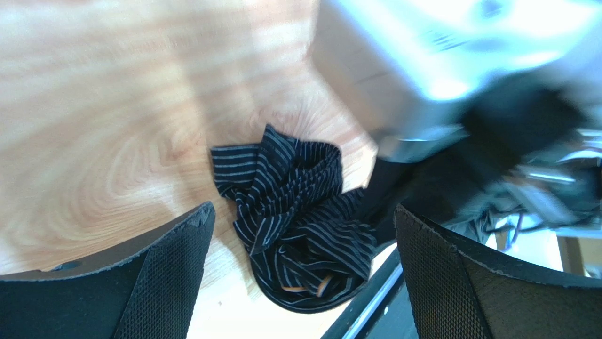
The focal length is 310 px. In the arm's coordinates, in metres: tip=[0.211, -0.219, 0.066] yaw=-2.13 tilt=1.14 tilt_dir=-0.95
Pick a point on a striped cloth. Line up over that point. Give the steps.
Striped cloth: pixel (310, 246)
Where the gripper would land: (253, 210)
Offset right in the image ≈ 0.021 m
Offset up in the image ≈ -0.020 m
Image right, in the arm's axes = (cos(yaw), sin(yaw)) = (cos(-2.13), sin(-2.13)) = (-0.531, -0.848)
Image up, in the arm's axes = (-sin(yaw), cos(yaw)) = (0.848, -0.531)
Move = offset right * image right + offset up * image up = 0.021 * (-0.531, -0.848) + (-0.020) * (0.848, -0.531) = (-0.028, -0.007) m
New position = tip + move = (0.211, -0.219) + (-0.028, -0.007) = (0.183, -0.226) m
Distance to move = sqrt((-0.028)^2 + (-0.007)^2) = 0.029 m
Lined up before moving (within 0.02 m)? 0.029 >= 0.02, so no
